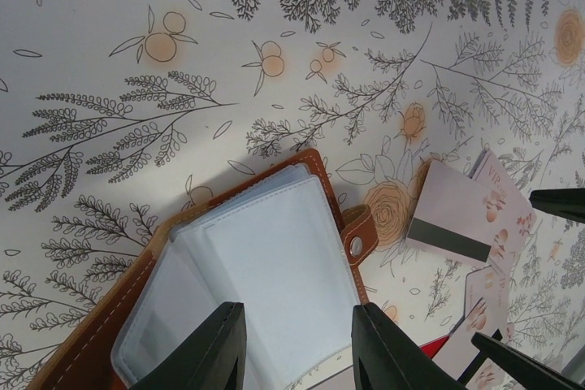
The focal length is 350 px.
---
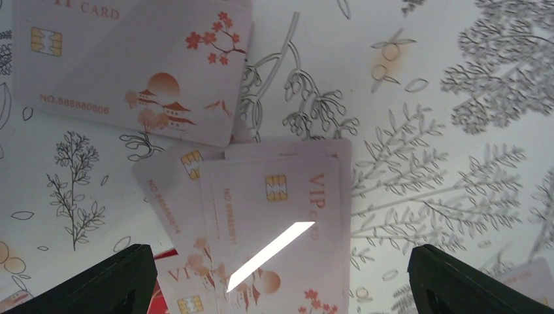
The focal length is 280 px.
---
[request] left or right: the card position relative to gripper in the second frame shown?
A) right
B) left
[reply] B)
